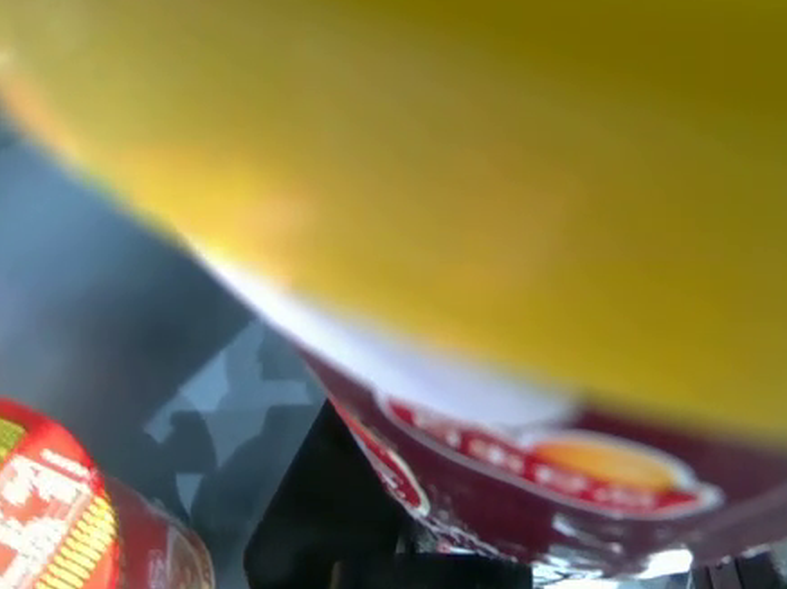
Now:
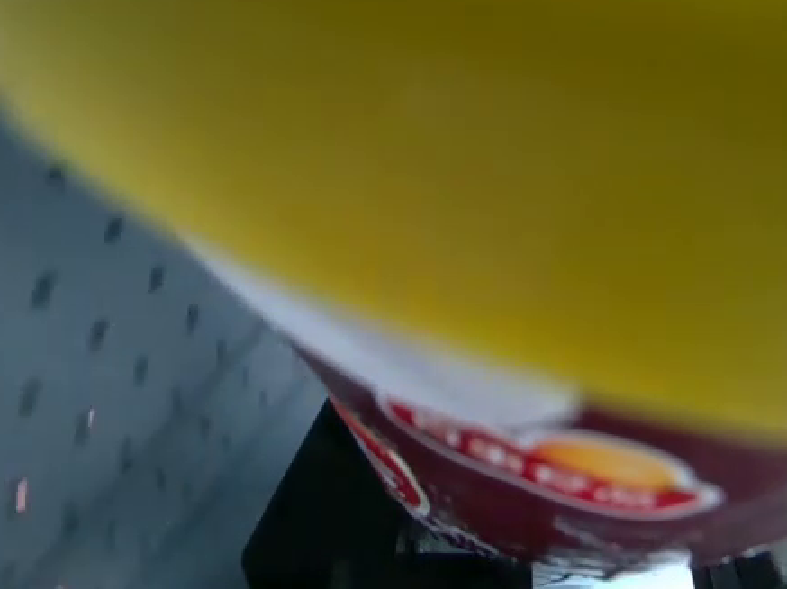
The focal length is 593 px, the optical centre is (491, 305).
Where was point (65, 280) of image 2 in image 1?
out of view
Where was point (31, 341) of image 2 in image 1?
out of view
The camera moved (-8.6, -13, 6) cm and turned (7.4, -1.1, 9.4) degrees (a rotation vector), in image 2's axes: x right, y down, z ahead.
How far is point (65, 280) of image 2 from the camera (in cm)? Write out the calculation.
In image 1: out of view, so can't triangulate
Depth ~ 16.6 cm
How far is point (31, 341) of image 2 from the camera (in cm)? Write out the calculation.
In image 1: out of view, so can't triangulate
Depth ~ 16.6 cm
